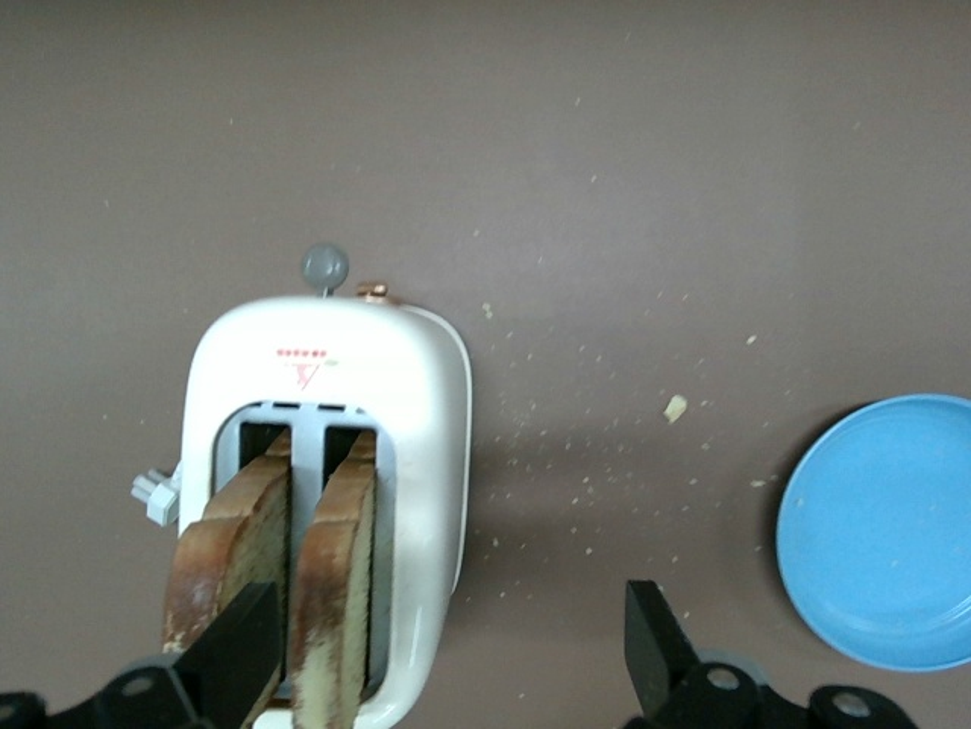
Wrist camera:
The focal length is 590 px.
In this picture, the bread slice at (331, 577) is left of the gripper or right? Left
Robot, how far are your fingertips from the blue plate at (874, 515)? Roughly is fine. 40 cm
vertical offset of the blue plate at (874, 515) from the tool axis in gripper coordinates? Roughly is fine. Down: 7 cm
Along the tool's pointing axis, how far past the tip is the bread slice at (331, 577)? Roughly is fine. 5 cm
